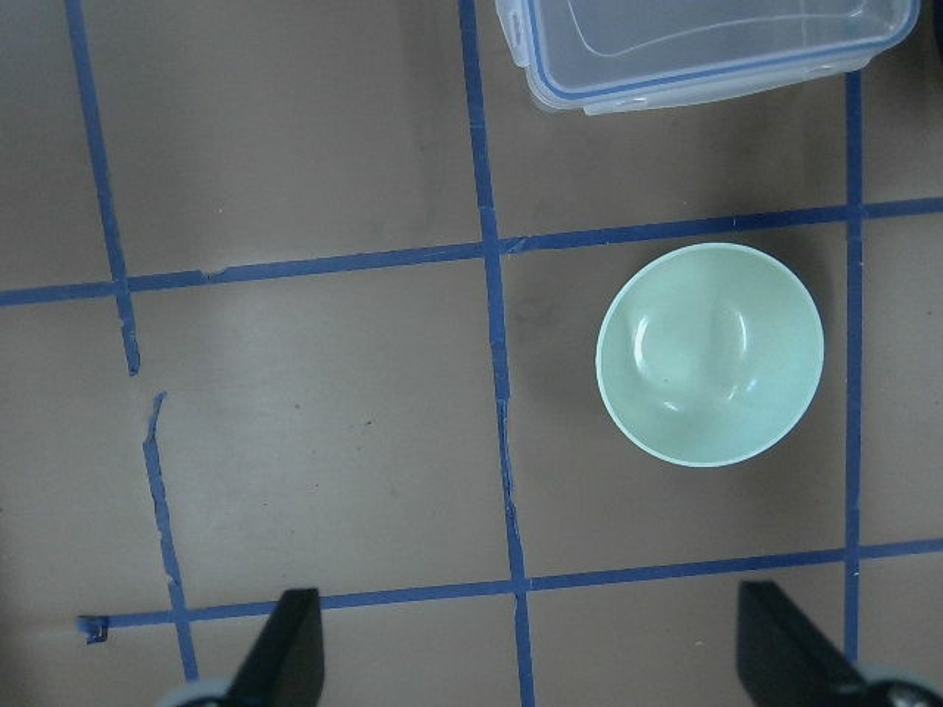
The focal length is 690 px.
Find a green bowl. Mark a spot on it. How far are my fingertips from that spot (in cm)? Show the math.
Where the fingertips would meet: pixel (524, 600), depth ~ 16.0 cm
Green bowl: pixel (712, 342), depth ~ 45.7 cm
Forward = object depth - fingertip depth = 45.7 - 16.0 = 29.7 cm
Right of the fingertips ~ 14.7 cm
Down from the fingertips ~ -6.5 cm
Total distance = sqrt(forward**2 + right**2 + down**2) = sqrt(29.7**2 + 14.7**2 + (-6.5)**2) = 33.8 cm
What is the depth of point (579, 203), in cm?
44.5
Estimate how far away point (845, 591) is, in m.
0.496
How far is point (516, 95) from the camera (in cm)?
43.2
